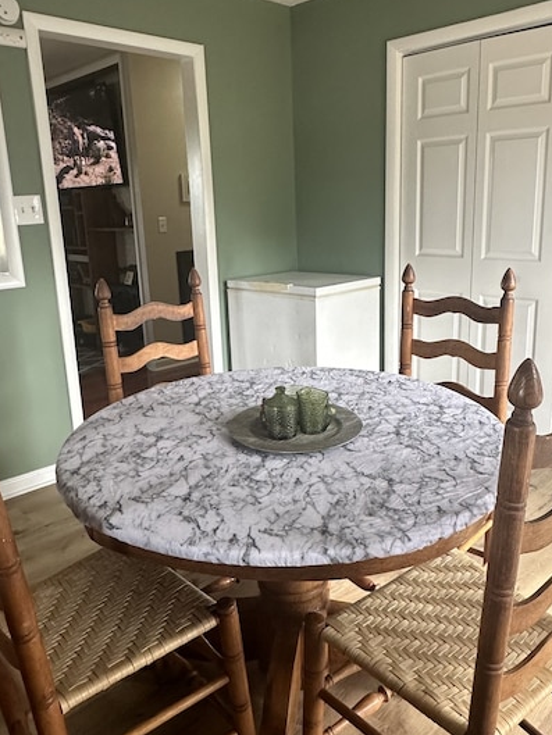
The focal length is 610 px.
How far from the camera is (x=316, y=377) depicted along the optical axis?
1.85 m

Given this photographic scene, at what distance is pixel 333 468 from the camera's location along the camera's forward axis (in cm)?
123

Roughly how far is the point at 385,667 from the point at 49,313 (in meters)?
2.20

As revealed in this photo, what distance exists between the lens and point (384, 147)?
3.14 meters

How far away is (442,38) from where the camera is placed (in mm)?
2782

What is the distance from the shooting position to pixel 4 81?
8.06ft

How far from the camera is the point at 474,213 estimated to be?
288 centimetres

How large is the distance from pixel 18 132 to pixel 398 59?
184 centimetres

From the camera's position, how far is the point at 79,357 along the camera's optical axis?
5265 mm

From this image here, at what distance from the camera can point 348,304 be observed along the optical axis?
10.4 feet

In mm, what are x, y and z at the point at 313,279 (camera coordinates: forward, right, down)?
(3281, 209, -480)

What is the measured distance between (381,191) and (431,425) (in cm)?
210

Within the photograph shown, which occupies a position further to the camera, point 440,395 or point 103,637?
point 440,395

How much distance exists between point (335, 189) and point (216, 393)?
209cm

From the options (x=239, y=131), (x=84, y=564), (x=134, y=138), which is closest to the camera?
(x=84, y=564)

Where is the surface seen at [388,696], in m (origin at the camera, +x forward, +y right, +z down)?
(1.51, 0.28, 0.81)

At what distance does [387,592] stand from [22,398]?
2.02 meters

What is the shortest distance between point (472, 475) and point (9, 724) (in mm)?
1181

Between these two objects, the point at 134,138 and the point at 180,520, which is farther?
the point at 134,138

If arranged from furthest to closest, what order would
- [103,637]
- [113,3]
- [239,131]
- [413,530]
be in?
1. [239,131]
2. [113,3]
3. [103,637]
4. [413,530]

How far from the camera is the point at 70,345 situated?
284 cm

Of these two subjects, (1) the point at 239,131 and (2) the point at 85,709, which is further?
(1) the point at 239,131

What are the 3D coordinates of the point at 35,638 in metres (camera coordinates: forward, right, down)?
(1.01, -0.39, 0.44)
